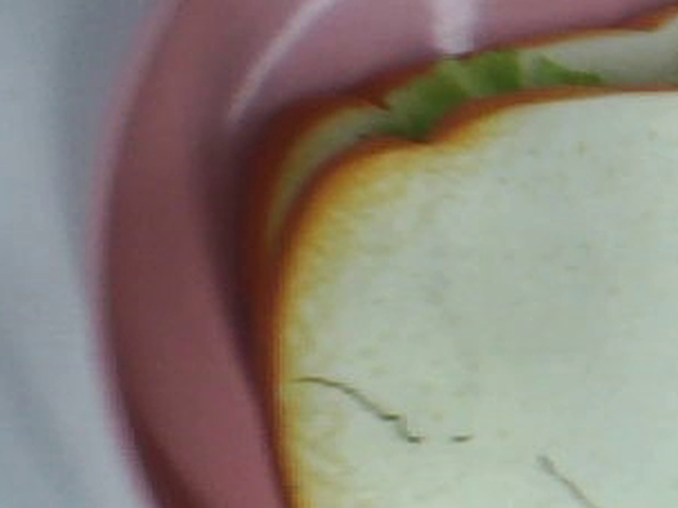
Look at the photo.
> depth of pixel (560, 50)
A rough figure will do.
24 centimetres
> How far into the scene is pixel (611, 108), counting from the camera? A rough figure will do.
21 centimetres
> is pixel (43, 448) further away than 9.8 centimetres from cam
Reply YES or NO.
YES
> How much distance separates the camera from pixel (95, 173)? A rough figure will do.
22 centimetres
> Not the pixel distance, the real one: how far is pixel (200, 296) from pixel (43, 448)? A rough figure will do.
5 centimetres
> Give me the direct distance from pixel (560, 50) to pixel (95, 173). A rough figure will do.
10 centimetres
